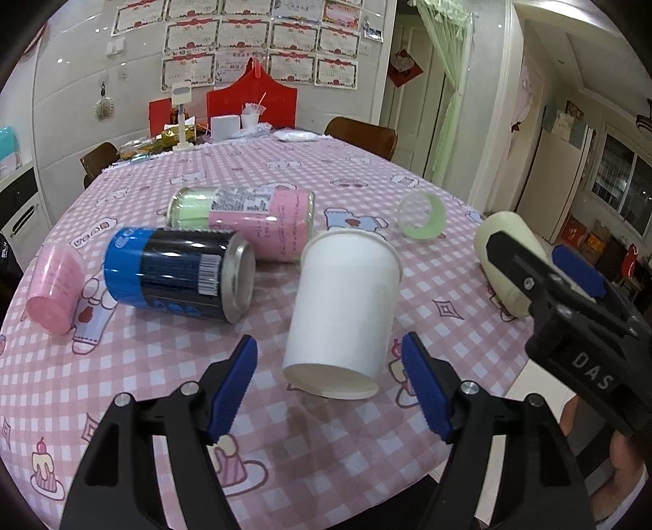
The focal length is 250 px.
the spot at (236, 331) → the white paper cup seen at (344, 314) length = 93mm
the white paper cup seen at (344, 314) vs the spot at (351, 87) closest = the white paper cup seen at (344, 314)
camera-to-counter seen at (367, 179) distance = 474mm
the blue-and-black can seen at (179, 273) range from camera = 135mm
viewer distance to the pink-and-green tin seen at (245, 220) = 186mm
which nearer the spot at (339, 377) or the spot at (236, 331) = the spot at (339, 377)
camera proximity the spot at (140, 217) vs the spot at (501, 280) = the spot at (501, 280)
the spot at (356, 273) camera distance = 137mm
